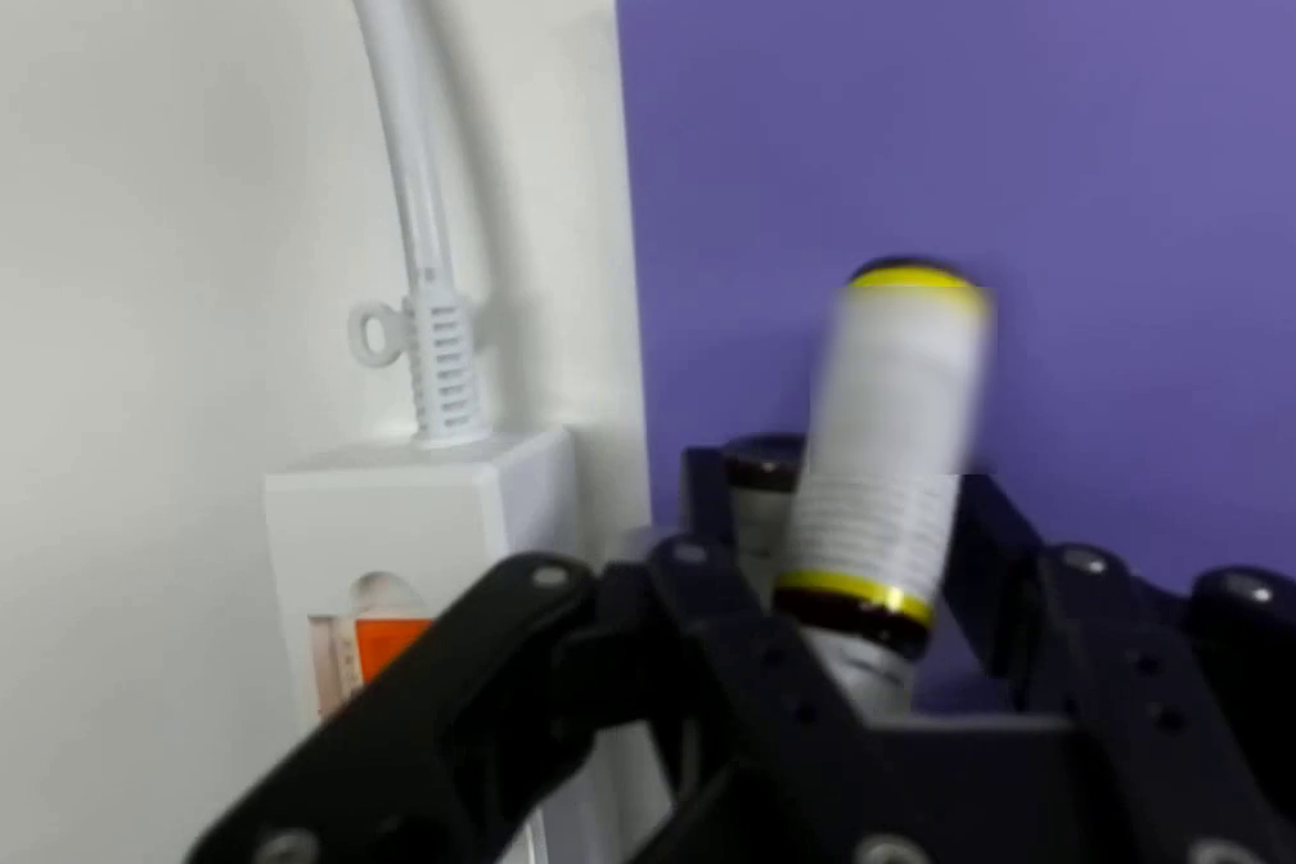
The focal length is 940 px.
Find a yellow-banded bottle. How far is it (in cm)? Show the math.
Location: (894, 388)
Endpoints: (801, 468), (955, 503)
Apparent span = √((955 - 801)² + (503 - 468)²) = 158 px
True span ≈ 2.5 cm
Depth = focal length × true span / apparent span = 940 × 2.5 / 158 = 14.9 cm
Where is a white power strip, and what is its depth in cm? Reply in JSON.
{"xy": [414, 518], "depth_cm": 16.3}
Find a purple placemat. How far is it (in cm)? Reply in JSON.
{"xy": [1120, 196], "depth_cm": 16.2}
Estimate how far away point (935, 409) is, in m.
0.153
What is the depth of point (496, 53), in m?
0.187
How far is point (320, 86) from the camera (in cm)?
19.8
